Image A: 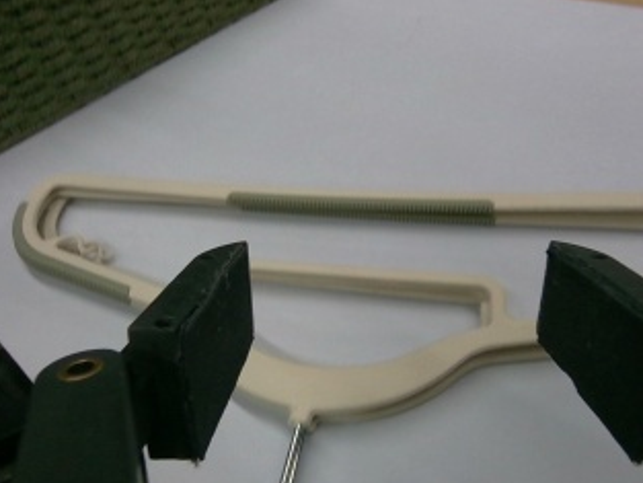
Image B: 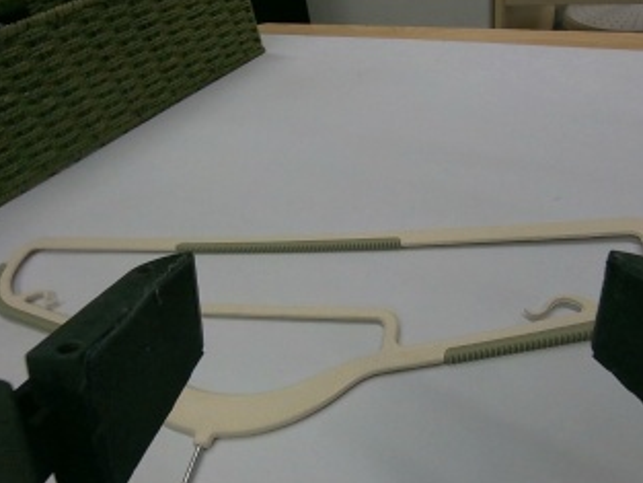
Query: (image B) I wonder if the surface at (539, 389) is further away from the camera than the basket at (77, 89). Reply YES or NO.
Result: NO
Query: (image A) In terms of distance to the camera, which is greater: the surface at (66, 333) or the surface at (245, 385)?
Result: the surface at (66, 333)
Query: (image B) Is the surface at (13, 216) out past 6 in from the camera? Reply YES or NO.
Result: YES
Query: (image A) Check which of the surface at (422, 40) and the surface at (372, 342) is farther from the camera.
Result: the surface at (422, 40)
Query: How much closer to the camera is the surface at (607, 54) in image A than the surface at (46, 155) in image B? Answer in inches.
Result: 3.8 in
